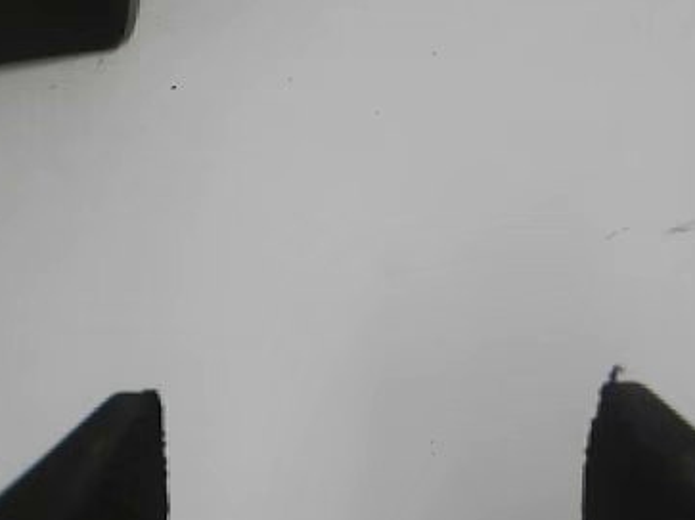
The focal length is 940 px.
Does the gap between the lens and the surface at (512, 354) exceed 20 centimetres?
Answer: yes
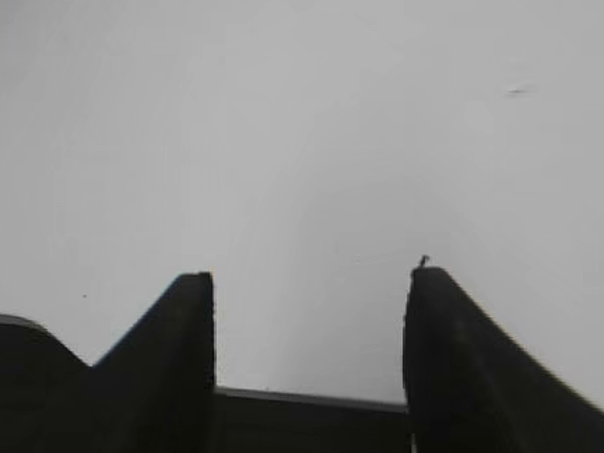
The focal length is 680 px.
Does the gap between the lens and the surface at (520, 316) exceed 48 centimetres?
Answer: no
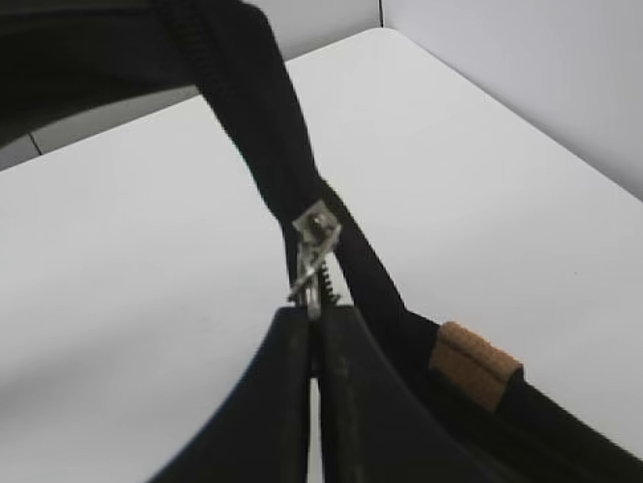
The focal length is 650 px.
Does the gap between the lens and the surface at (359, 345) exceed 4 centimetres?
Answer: yes
